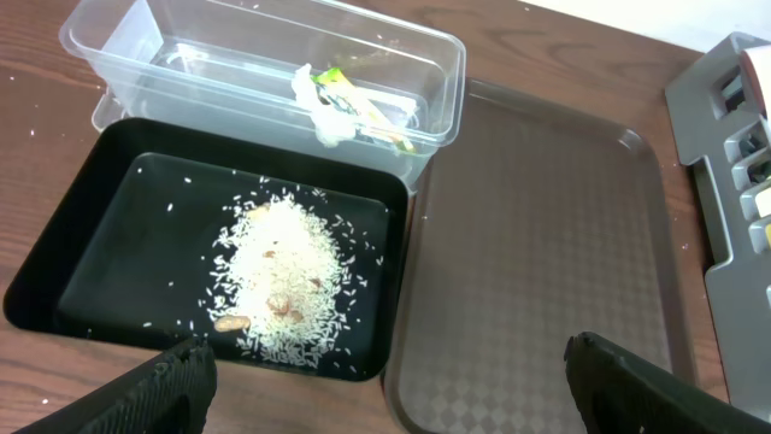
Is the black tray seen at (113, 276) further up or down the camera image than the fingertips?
up
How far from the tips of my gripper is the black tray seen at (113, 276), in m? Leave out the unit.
0.318
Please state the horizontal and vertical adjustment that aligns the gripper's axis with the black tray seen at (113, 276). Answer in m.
left: 0.226 / down: 0.112
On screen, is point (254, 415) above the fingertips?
no
